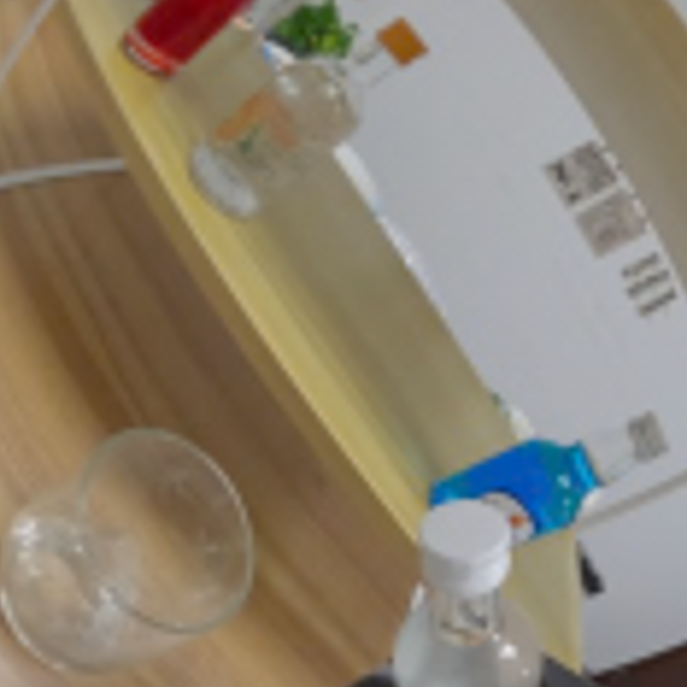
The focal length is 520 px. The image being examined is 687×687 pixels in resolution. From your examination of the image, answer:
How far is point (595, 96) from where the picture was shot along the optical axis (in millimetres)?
225

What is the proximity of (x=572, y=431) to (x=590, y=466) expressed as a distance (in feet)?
6.581

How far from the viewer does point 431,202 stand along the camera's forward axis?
1.914m

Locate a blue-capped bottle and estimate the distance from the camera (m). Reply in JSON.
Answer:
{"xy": [519, 478], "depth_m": 0.182}

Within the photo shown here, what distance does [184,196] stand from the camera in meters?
0.180

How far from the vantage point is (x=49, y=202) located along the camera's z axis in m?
0.323

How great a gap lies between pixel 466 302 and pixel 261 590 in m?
1.783

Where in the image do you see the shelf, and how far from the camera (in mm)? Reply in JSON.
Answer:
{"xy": [666, 108], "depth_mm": 140}

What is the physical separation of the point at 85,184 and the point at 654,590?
9.154 feet

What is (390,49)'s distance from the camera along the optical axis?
16.1 cm

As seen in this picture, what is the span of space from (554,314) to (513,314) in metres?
0.162

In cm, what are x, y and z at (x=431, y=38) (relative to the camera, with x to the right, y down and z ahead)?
(26.8, -120.6, 172.5)

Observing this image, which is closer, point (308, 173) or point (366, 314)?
point (366, 314)

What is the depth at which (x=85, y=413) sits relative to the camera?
0.277 metres

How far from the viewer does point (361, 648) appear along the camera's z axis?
0.340 metres

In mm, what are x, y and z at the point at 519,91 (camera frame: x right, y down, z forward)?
(597, -971, 1677)

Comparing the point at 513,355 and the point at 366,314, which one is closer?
the point at 366,314

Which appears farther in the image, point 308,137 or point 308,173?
point 308,173

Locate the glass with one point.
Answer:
(120, 549)

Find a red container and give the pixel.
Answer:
(190,8)

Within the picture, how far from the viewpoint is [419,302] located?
33.4cm
